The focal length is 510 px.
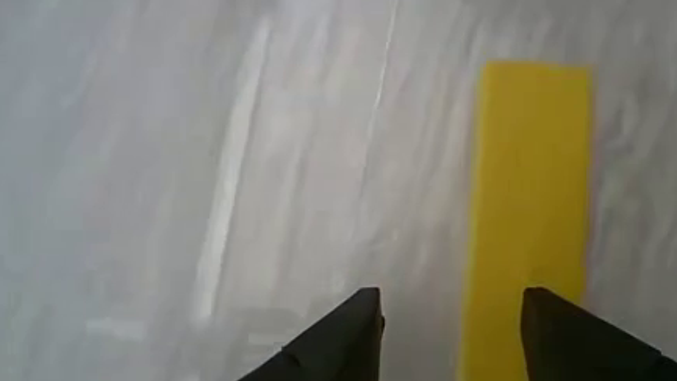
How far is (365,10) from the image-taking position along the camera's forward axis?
13.7cm

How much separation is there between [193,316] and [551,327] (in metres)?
0.088

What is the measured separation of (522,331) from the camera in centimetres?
10.0

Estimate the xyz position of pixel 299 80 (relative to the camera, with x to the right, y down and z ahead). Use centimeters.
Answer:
(-1.0, -2.8, 13.6)

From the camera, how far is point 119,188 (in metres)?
0.138

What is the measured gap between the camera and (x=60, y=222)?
13.8 centimetres

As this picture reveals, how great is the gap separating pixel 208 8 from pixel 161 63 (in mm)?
19

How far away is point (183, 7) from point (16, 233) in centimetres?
7.4

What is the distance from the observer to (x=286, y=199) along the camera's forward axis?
13.2cm

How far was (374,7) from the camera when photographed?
0.449 feet

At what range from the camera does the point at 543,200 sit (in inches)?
4.43

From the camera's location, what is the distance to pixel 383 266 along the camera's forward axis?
0.126m

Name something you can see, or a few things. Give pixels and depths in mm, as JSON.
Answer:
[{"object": "yellow block", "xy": [526, 224], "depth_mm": 112}]

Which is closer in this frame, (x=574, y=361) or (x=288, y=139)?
(x=574, y=361)

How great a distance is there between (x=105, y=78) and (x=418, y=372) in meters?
0.112

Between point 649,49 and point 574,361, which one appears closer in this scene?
point 574,361

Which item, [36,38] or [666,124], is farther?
[36,38]

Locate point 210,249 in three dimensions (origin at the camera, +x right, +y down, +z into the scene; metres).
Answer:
(-0.032, 0.015, 0.132)
